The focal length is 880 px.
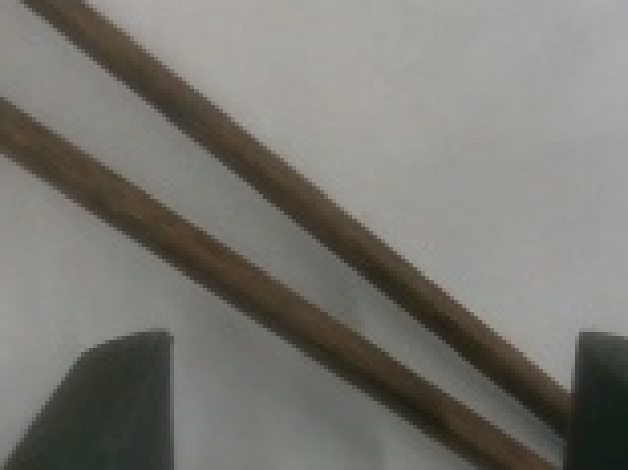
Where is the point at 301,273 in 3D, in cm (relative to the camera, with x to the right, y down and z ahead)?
(-0.2, 0.6, 13.6)

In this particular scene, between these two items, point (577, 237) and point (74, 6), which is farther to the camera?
point (577, 237)

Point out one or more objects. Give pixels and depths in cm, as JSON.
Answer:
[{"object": "chopsticks", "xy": [103, 184], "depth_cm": 12.7}]

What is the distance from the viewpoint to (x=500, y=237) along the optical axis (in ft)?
0.49

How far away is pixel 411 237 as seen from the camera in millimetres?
143

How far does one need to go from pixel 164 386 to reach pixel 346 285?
49 mm

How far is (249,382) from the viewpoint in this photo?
13.1cm

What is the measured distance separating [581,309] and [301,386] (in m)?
0.05

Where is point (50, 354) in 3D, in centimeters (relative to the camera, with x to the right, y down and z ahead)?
(-3.7, 1.7, 12.2)

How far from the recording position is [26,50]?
12.8 centimetres

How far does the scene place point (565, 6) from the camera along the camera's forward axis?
0.525 feet

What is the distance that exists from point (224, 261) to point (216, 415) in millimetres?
23

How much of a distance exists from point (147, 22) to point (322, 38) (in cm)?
2.7

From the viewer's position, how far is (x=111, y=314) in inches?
4.96

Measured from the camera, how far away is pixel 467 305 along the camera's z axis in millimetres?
145

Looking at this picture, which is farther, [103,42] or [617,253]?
[617,253]

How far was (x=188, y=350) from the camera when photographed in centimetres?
12.9
